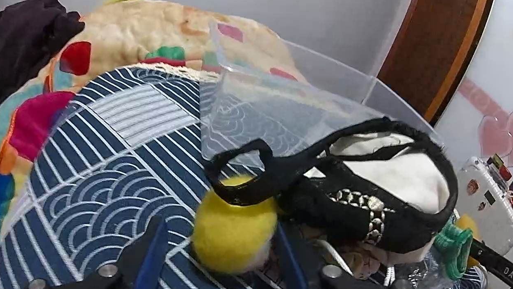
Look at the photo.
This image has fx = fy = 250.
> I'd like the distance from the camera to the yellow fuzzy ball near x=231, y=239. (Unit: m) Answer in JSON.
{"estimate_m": 0.103}
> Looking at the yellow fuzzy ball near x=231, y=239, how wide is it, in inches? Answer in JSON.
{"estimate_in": 1.4}
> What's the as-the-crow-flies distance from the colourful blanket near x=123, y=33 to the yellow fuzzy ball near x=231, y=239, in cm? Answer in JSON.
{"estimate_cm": 61.2}
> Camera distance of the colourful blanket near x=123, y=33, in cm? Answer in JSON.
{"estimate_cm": 54.1}
